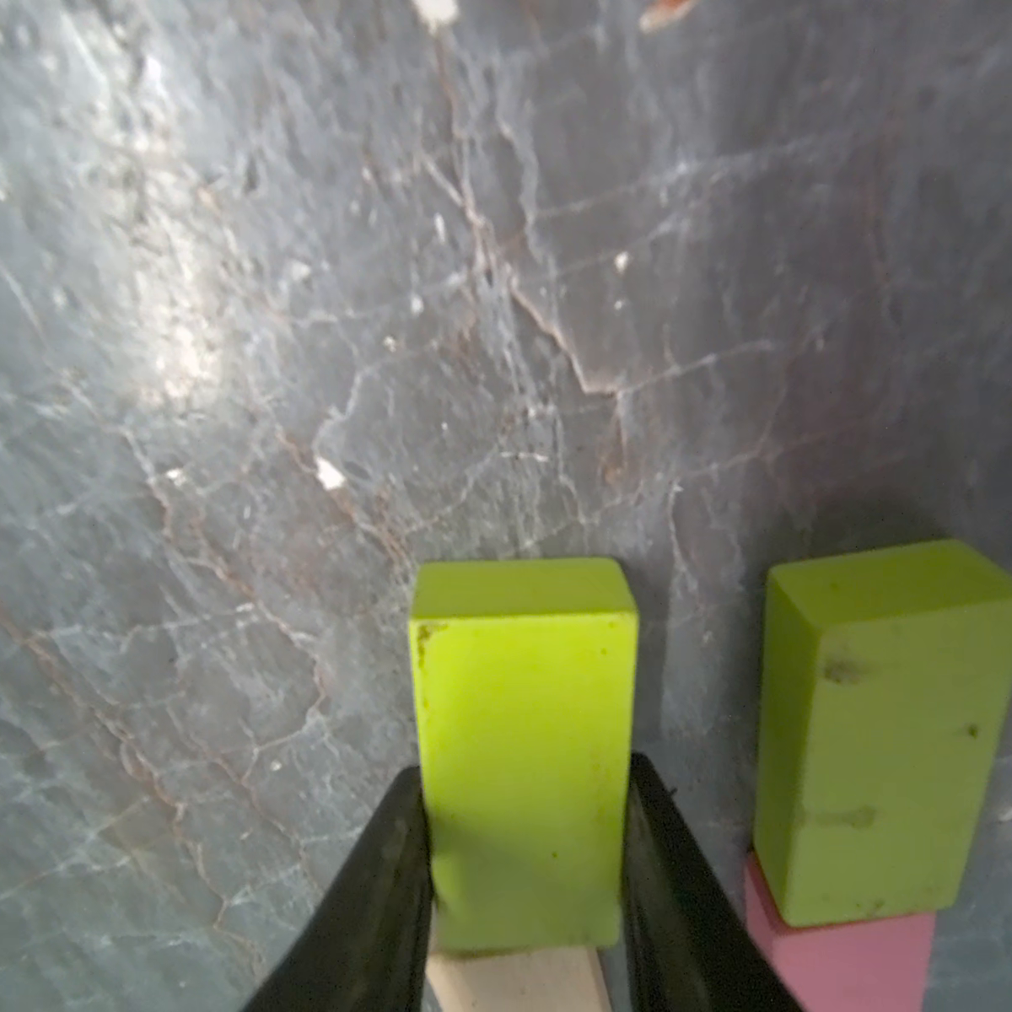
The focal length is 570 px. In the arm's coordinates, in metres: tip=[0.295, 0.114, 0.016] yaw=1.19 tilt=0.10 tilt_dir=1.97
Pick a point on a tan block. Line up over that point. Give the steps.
Tan block: pixel (516, 976)
Spot straight below the gripper: (522, 813)
Error right in the picture ≈ 0.000 m
Error up in the picture ≈ -0.029 m
Picture right, in the arm's axes = (cos(yaw), sin(yaw)) = (cos(1.19), sin(1.19)) = (0.372, 0.928)
Picture up, in the arm's axes = (-sin(yaw), cos(yaw)) = (-0.928, 0.372)
Move = error right * picture right + error up * picture up = 0.000 * (0.372, 0.928) + (-0.029) * (-0.928, 0.372) = (0.027, -0.011) m
Target = tip + move = (0.295, 0.114) + (0.027, -0.011) = (0.322, 0.103) m
Length of the move = sqrt(0.027^2 + (-0.011)^2) = 0.029 m
Lined up before moving (within 0.02 m)? 0.029 >= 0.02, so no
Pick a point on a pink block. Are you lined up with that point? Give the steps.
Pink block: pixel (845, 959)
Spot straight below the gripper: (522, 813)
Error right in the picture ≈ 0.059 m
Error up in the picture ≈ -0.028 m
Picture right, in the arm's axes = (cos(yaw), sin(yaw)) = (cos(1.19), sin(1.19)) = (0.372, 0.928)
Picture up, in the arm's axes = (-sin(yaw), cos(yaw)) = (-0.928, 0.372)
Move = error right * picture right + error up * picture up = 0.059 * (0.372, 0.928) + (-0.028) * (-0.928, 0.372) = (0.048, 0.044) m
Target = tip + move = (0.295, 0.114) + (0.048, 0.044) = (0.343, 0.158) m
Length of the move = sqrt(0.048^2 + 0.044^2) = 0.065 m
Lined up (within 0.02 m)? 0.065 >= 0.02, so no
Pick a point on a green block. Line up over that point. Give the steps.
Green block: pixel (524, 675)
Spot straight below the gripper: (522, 813)
Error right in the picture ≈ 0.000 m
Error up in the picture ≈ 0.033 m
Picture right, in the arm's axes = (cos(yaw), sin(yaw)) = (cos(1.19), sin(1.19)) = (0.372, 0.928)
Picture up, in the arm's axes = (-sin(yaw), cos(yaw)) = (-0.928, 0.372)
Move = error right * picture right + error up * picture up = 0.000 * (0.372, 0.928) + 0.033 * (-0.928, 0.372) = (-0.031, 0.012) m
Target = tip + move = (0.295, 0.114) + (-0.031, 0.012) = (0.264, 0.126) m
Length of the move = sqrt((-0.031)^2 + 0.012^2) = 0.033 m
Lined up before moving (within 0.02 m)? 0.033 >= 0.02, so no
